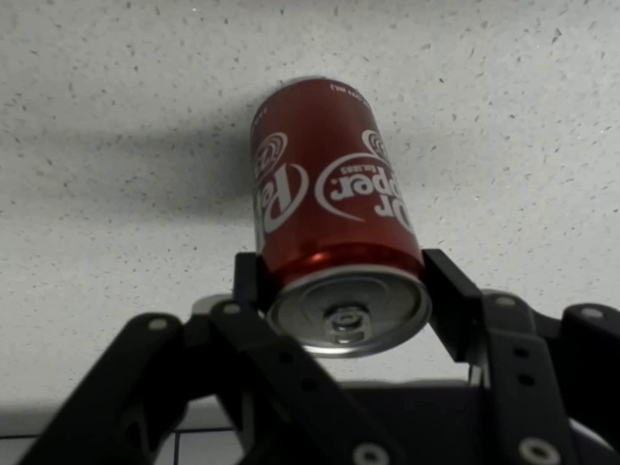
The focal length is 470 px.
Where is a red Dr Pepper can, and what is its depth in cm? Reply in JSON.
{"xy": [339, 249], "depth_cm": 14.1}
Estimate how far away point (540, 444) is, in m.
0.070
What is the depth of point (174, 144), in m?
0.227
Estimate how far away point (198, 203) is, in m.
0.256
